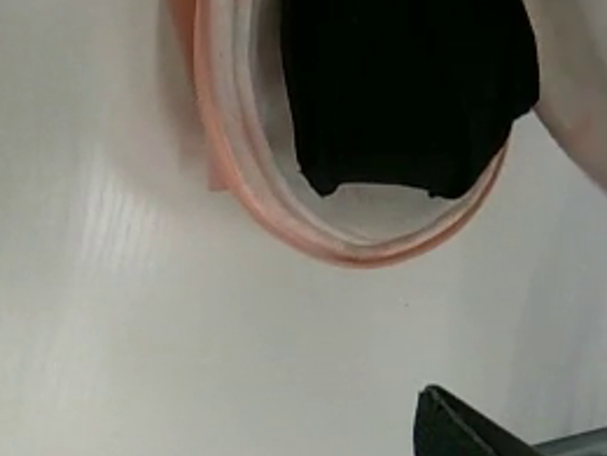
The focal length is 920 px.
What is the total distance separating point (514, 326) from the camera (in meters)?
0.519

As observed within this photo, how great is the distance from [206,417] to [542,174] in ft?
0.808

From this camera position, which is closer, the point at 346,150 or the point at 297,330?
the point at 346,150

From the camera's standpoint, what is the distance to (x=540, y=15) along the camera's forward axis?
31.8cm

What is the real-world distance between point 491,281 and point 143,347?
0.231m

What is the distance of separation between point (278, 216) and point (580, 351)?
0.351 m

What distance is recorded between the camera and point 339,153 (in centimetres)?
30.2

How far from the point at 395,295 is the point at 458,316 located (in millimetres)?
60

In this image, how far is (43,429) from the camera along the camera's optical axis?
0.291 m

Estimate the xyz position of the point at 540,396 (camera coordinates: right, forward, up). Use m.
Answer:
(0.142, 0.566, -0.102)

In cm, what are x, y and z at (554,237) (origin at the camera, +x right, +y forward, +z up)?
(13.9, 53.0, -0.6)

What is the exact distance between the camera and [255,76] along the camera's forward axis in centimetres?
28.9

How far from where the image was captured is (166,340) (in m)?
0.325

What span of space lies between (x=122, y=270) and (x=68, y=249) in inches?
0.93

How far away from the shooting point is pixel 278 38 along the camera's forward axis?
301mm

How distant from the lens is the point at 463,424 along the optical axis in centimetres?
12.5

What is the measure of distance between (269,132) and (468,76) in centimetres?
7.7

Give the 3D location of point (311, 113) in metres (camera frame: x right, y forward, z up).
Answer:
(0.002, 0.295, 0.036)

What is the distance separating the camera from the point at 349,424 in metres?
0.422
